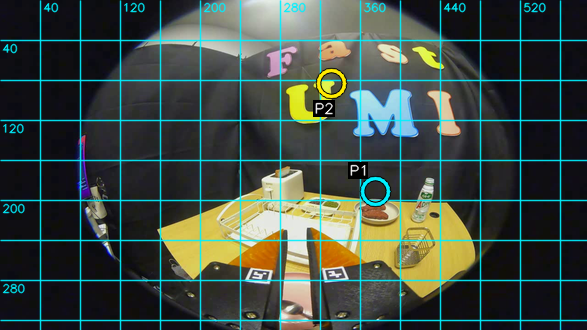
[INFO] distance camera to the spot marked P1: 75.2 cm
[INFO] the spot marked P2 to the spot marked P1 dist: 78.8 cm
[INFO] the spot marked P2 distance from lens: 76.9 cm
